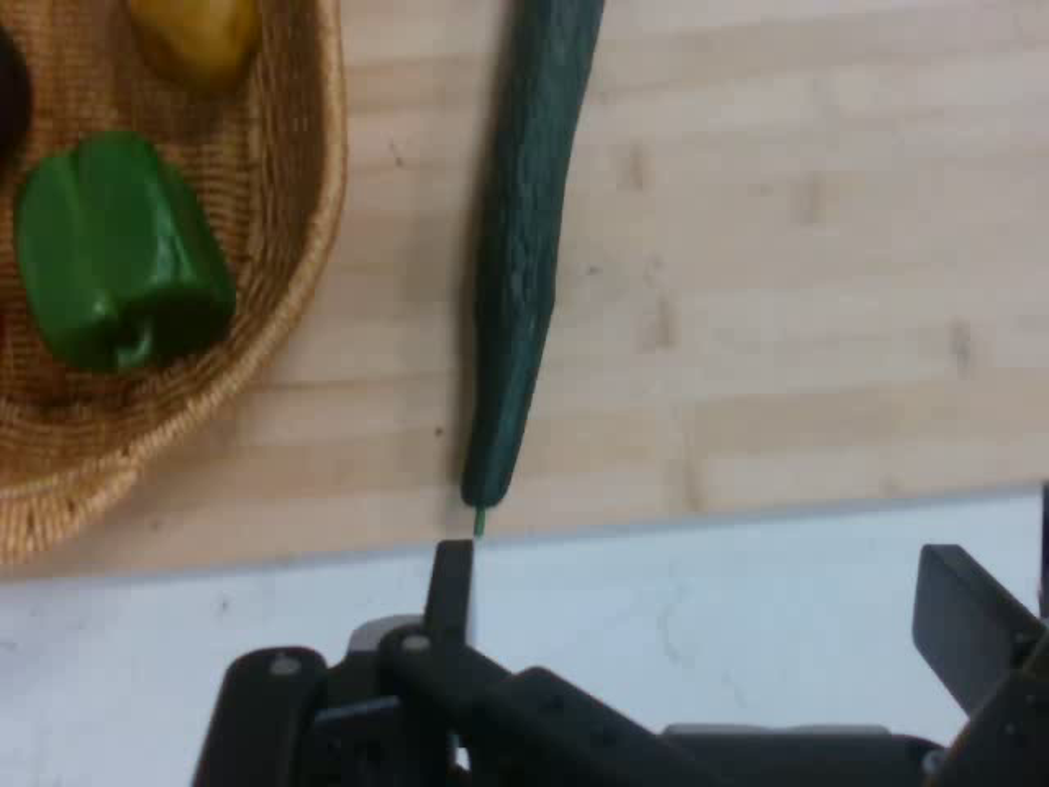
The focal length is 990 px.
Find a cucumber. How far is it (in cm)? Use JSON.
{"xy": [554, 31], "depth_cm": 40.7}
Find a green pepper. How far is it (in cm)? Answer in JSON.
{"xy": [125, 274], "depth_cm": 35.3}
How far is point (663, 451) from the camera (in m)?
0.414
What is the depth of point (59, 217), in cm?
35.9
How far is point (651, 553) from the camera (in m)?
0.405
